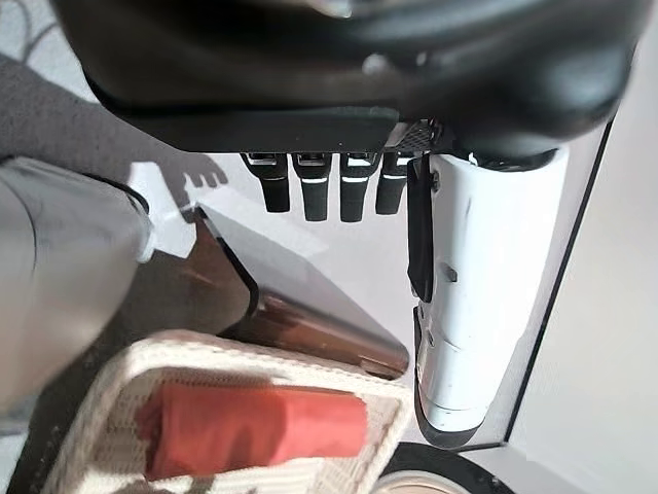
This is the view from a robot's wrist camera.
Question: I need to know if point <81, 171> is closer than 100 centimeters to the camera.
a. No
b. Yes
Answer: b.

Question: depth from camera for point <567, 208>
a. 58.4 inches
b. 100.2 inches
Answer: a.

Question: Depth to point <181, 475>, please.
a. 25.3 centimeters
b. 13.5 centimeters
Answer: a.

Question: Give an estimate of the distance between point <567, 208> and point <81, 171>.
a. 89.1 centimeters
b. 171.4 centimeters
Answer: b.

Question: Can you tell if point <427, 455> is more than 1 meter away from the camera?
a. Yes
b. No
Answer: b.

